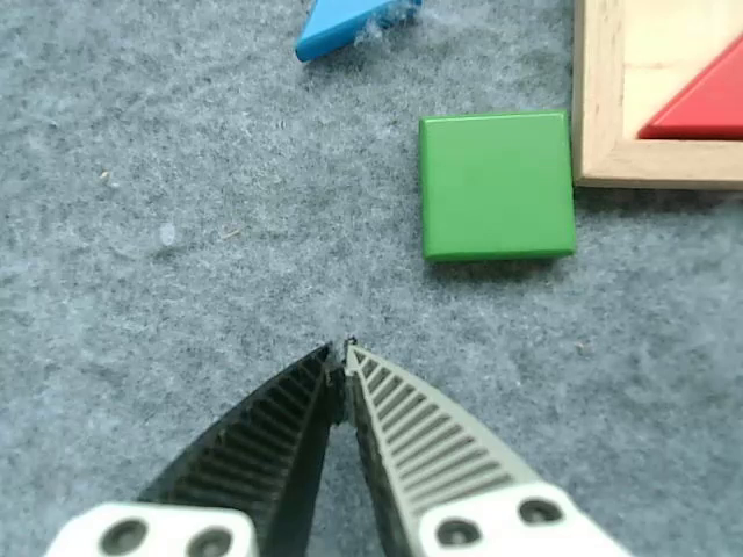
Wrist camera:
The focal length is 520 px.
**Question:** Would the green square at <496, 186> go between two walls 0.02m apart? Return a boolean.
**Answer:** false

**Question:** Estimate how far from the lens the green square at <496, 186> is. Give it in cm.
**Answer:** around 12.4cm

